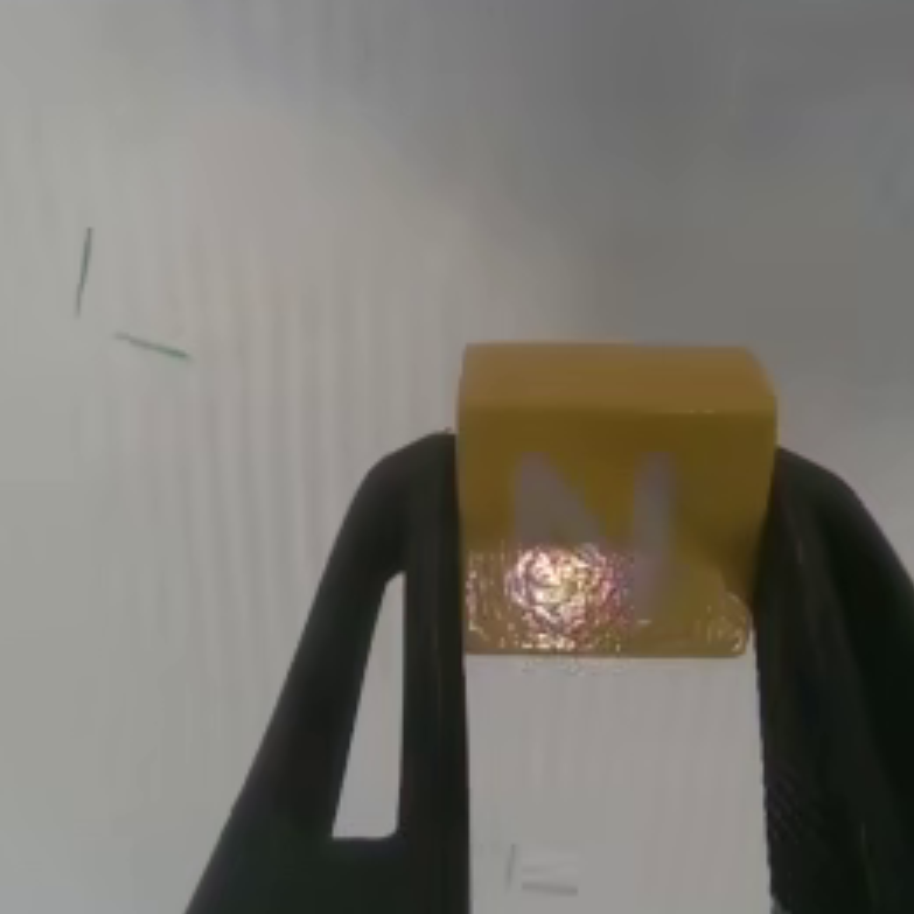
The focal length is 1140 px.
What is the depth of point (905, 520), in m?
0.171
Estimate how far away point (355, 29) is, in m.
0.137
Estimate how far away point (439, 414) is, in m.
0.162
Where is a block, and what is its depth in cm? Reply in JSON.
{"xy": [618, 435], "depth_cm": 10.8}
